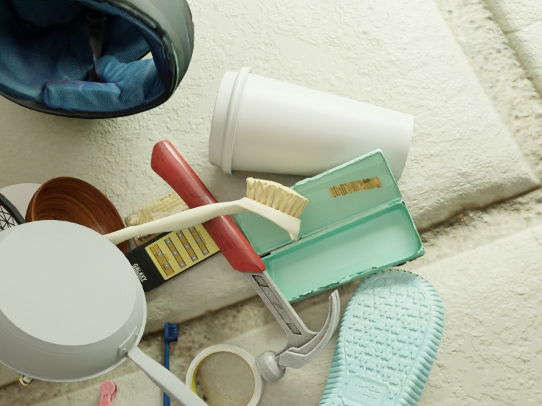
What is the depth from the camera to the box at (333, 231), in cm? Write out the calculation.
Edges: (255, 250), (399, 190)
Actual size across the line of sight ≈ 18.4 cm
Size in the image = √((399 - 255)² + (250 - 190)²) = 156 px
Focal length ≈ 630 px
Depth = focal length × actual size / size in the image = 630 × 18.4 / 156 = 74.3 cm
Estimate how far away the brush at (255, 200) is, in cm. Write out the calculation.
Edges: (104, 235), (300, 230)
Actual size across the line of sight ≈ 22.5 cm
Size in the image = √((300 - 104)² + (235 - 230)²) = 196 px
Depth = focal length × actual size / size in the image = 630 × 22.5 / 196 = 72.3 cm
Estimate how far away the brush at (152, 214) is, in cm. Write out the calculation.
Edges: (131, 242), (188, 207)
Actual size across the line of sight ≈ 8.7 cm
Size in the image = √((188 - 131)² + (242 - 207)²) = 67 px
Depth = focal length × actual size / size in the image = 630 × 8.7 / 67 = 81.8 cm
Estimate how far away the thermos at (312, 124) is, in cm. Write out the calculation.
Edges: (212, 113), (406, 161)
Actual size across the line of sight ≈ 23.9 cm
Size in the image = √((406 - 212)² + (161 - 113)²) = 200 px
Depth = focal length × actual size / size in the image = 630 × 23.9 / 200 = 75.3 cm
